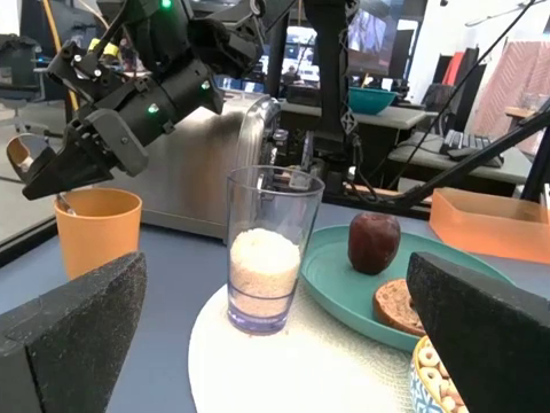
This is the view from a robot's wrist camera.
Should the hand be moved left or right to match up with the orange cup at [99, 231]?

Left.

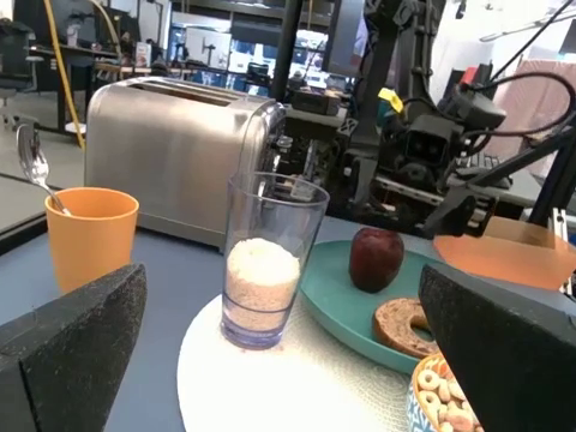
Should the hand be moved left or right to match up with the brown bagel at [397, 316]?

Right.

